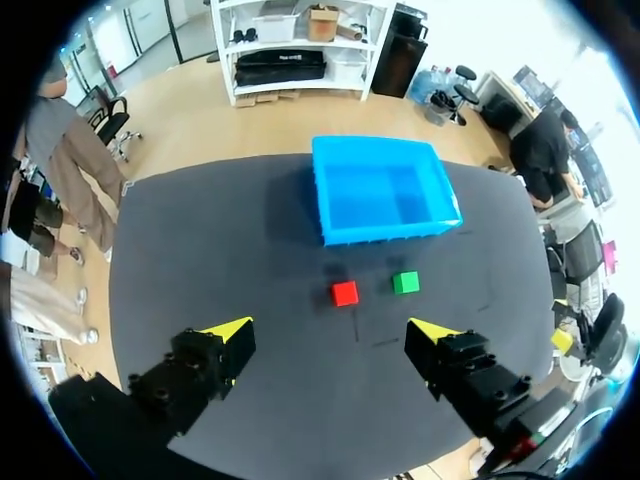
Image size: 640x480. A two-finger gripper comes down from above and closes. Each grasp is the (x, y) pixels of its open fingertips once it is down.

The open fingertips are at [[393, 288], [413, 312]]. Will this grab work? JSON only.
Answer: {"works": false, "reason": "finger_hits_object"}

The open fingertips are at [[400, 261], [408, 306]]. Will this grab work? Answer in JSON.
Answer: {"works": true}

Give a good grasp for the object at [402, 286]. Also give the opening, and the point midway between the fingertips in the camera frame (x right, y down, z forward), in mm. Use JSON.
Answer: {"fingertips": [[402, 304], [403, 263]], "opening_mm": 66, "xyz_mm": [115, 61, 313]}

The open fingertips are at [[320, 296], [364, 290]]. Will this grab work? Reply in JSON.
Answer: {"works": true}

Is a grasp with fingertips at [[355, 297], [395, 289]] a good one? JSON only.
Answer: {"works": false, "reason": "finger_hits_object"}

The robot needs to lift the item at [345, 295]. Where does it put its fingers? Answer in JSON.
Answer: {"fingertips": [[325, 297], [360, 291]]}

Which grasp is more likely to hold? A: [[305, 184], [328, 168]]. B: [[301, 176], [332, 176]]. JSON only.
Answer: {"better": "B", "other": "off_balance"}

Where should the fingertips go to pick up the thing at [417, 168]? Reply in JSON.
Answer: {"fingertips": [[398, 218], [411, 247]]}

